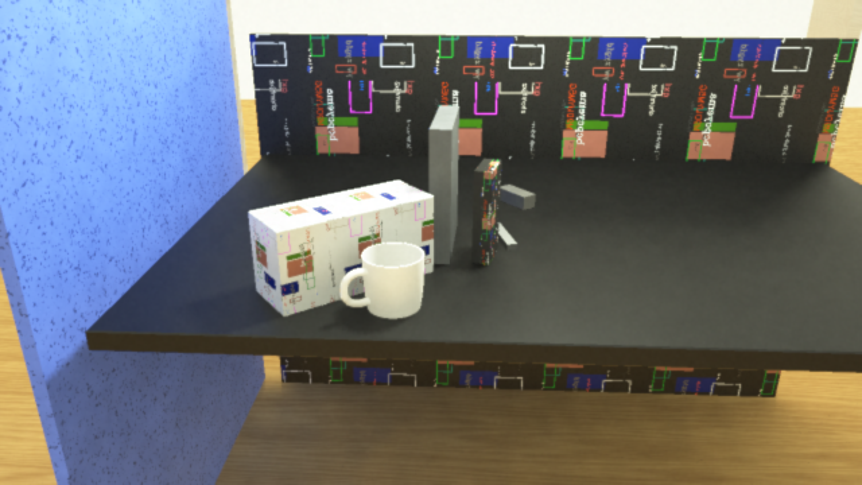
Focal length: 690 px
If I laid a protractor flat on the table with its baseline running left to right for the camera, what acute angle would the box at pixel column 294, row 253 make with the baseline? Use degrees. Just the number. 36
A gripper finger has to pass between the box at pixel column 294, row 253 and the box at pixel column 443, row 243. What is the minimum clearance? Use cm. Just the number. 1.1
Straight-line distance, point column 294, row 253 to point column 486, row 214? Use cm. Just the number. 30.4
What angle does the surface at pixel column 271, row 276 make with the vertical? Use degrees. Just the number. 0
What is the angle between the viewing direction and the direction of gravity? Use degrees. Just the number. 67
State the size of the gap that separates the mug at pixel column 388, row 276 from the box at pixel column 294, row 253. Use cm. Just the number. 1.6
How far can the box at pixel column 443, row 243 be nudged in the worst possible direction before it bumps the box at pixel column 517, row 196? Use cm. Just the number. 15.3
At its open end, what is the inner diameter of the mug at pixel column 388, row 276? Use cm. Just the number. 7.9
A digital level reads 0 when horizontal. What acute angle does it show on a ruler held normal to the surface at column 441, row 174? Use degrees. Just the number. 0
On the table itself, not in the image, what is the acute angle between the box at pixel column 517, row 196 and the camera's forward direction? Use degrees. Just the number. 36
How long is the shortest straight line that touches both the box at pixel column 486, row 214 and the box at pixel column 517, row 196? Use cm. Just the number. 19.3
